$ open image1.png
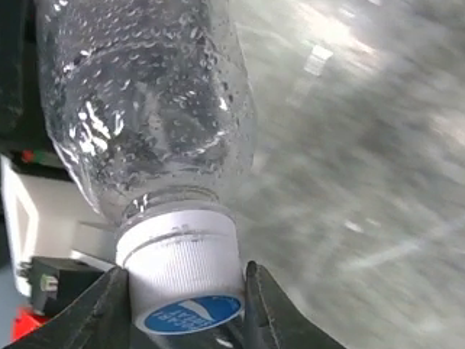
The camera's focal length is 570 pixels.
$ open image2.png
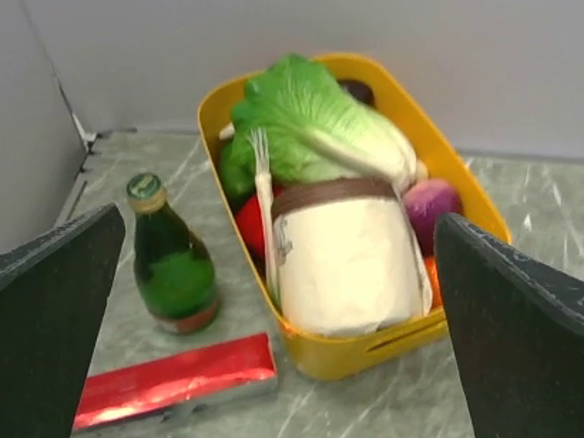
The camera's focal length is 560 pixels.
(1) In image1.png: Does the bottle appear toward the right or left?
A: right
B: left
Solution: B
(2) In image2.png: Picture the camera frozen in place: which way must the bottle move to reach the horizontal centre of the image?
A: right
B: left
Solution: A
